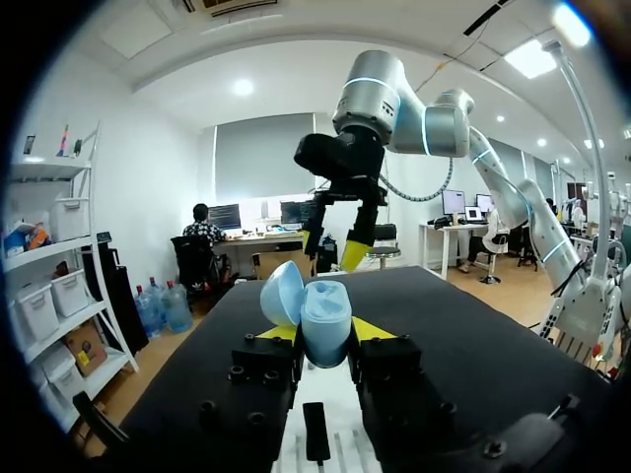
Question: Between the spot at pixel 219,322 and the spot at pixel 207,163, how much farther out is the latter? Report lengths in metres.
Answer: around 2.27 m

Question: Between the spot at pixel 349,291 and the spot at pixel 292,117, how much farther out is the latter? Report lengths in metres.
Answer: around 2.12 m

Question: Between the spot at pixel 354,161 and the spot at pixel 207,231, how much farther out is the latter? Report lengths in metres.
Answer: around 1.71 m

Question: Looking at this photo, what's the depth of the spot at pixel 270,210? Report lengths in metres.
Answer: around 2.81 m

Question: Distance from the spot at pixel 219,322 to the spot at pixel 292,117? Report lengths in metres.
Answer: around 3.06 m

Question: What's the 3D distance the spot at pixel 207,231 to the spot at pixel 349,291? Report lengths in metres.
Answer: around 1.93 m

